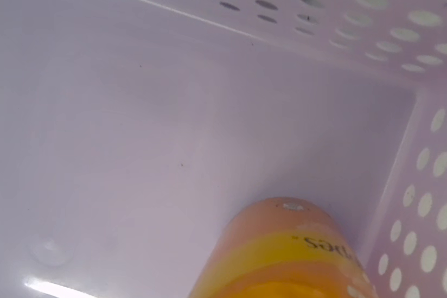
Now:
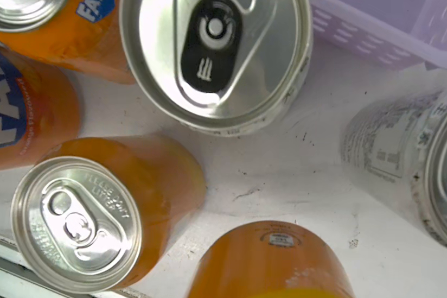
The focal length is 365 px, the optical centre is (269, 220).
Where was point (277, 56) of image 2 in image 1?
moved
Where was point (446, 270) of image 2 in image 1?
out of view
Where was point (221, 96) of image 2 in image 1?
moved
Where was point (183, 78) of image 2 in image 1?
moved
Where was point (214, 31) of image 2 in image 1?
moved
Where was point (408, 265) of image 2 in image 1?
out of view
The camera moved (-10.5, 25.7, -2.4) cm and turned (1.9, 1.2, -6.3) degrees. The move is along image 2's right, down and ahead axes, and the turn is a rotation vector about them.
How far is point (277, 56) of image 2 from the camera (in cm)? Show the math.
Same point in image 1: it moved, so can't triangulate
Depth ≈ 10.7 cm
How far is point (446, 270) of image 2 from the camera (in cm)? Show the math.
Same point in image 1: out of view, so can't triangulate
Depth ≈ 26.7 cm
